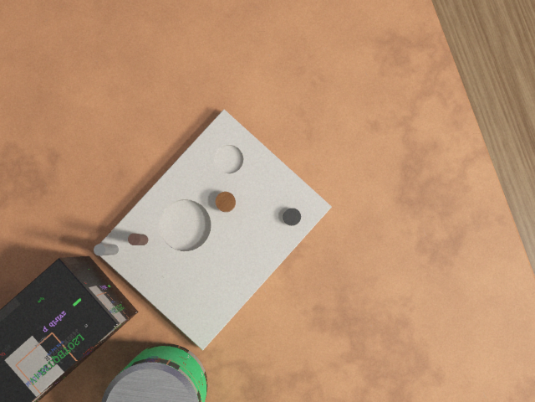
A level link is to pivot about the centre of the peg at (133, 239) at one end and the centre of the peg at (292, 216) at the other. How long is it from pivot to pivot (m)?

0.133

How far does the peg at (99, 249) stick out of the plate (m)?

0.058

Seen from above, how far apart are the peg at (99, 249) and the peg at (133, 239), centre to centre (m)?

0.027

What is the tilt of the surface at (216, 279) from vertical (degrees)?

90

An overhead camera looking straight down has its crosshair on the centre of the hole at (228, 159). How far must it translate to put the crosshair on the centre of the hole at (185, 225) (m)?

0.071

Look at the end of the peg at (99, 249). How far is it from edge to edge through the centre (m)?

0.009

